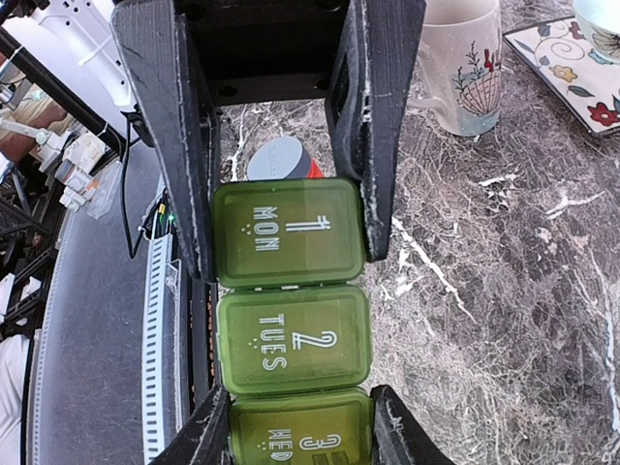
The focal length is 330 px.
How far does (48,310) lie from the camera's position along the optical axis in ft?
1.81

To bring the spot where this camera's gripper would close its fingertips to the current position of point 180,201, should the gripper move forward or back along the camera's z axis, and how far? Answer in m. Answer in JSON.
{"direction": "back", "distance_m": 0.017}

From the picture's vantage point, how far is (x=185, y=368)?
0.33 meters

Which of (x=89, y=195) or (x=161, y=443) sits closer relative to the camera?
(x=161, y=443)

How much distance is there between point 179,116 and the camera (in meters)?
0.07

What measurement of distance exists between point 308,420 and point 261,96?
118 millimetres

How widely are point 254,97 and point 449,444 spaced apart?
0.26m

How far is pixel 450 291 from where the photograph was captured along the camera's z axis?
9.92 inches

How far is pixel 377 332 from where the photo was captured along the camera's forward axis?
0.27m

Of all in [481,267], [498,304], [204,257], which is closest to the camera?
[204,257]

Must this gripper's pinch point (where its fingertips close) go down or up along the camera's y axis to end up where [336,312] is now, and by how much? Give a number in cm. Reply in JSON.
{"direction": "up", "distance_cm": 3.1}

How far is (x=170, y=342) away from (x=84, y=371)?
20.7 cm

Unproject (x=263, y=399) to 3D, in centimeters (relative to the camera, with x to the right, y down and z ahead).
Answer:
(-1.0, 4.5, 8.1)

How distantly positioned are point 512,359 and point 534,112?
0.26m

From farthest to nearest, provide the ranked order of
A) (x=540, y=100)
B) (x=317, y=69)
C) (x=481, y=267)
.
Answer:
(x=540, y=100) → (x=481, y=267) → (x=317, y=69)

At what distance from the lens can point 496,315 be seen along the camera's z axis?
22.5 centimetres

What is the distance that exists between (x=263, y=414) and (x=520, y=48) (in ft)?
1.52

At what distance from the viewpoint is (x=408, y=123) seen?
0.36 m

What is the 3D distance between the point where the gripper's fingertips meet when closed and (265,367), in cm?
2.3

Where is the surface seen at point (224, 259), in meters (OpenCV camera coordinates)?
(-0.020, 0.007, 0.085)

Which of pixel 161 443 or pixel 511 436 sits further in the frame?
pixel 161 443

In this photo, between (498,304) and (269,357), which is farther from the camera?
(498,304)

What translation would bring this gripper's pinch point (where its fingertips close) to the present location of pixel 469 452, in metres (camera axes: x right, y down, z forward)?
(0.123, 0.109, 0.091)

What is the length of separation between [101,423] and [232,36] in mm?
481

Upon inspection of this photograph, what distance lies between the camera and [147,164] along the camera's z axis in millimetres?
599

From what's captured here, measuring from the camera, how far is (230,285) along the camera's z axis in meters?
0.09

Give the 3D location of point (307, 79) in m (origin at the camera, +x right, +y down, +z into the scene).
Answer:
(0.003, -0.060, 0.121)
